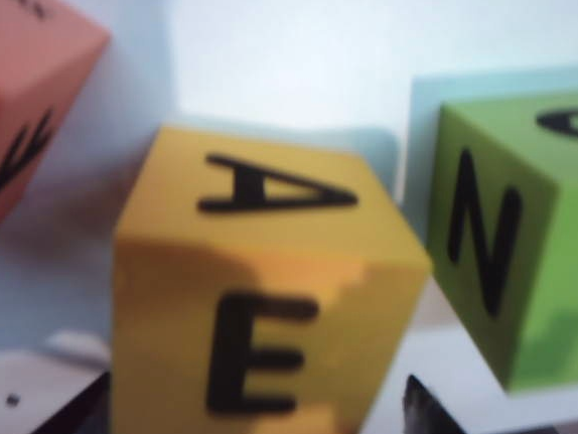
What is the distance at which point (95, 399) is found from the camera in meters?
0.088

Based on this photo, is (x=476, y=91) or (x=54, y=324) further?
(x=54, y=324)

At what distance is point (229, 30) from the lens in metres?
0.099

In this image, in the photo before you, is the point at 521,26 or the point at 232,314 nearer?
the point at 232,314

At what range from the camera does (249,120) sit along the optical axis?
110mm

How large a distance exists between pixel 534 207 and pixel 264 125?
0.204 feet

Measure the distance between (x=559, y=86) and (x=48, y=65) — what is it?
0.372ft

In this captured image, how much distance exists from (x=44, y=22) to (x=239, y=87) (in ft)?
0.132

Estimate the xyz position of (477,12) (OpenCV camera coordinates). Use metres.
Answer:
(0.043, -0.046, 0.102)

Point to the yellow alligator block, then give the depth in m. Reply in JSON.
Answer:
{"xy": [265, 288], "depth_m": 0.074}

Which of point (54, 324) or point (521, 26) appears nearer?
point (521, 26)

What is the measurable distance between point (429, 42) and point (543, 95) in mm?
33

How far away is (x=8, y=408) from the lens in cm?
15.2

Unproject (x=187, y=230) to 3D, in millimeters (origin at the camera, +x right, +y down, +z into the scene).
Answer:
(-16, 2, 71)

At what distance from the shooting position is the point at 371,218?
3.40 inches

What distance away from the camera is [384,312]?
7.9cm

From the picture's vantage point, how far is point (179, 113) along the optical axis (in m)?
0.108

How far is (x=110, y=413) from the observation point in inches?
3.68
